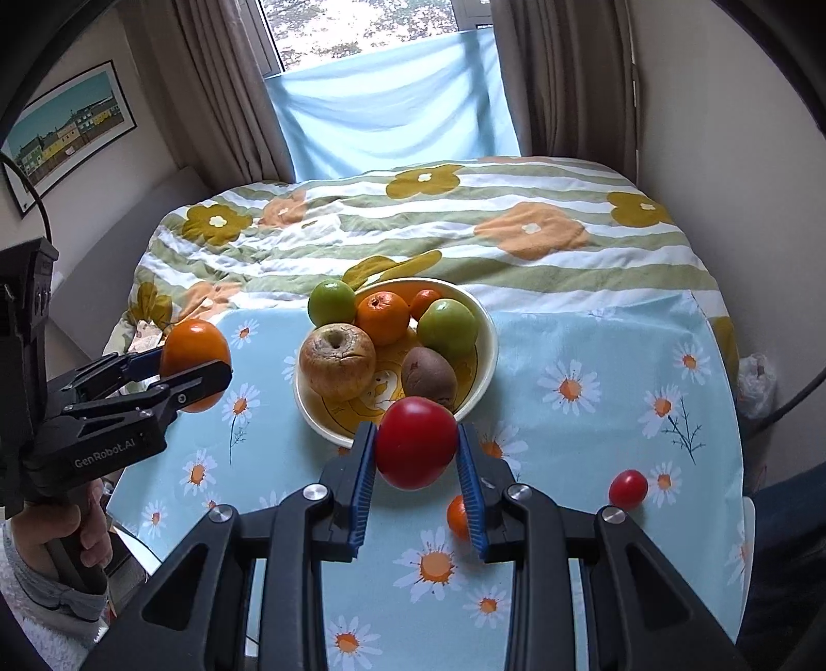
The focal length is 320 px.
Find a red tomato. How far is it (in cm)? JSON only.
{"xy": [417, 438], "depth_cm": 11.0}
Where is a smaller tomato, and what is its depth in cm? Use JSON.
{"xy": [457, 518], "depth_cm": 20.0}
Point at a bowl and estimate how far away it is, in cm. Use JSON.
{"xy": [336, 422], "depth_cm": 28.9}
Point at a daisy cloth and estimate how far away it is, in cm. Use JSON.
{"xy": [589, 397], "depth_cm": 25.8}
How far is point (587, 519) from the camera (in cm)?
7.0
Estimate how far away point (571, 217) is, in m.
0.718
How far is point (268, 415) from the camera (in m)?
0.325
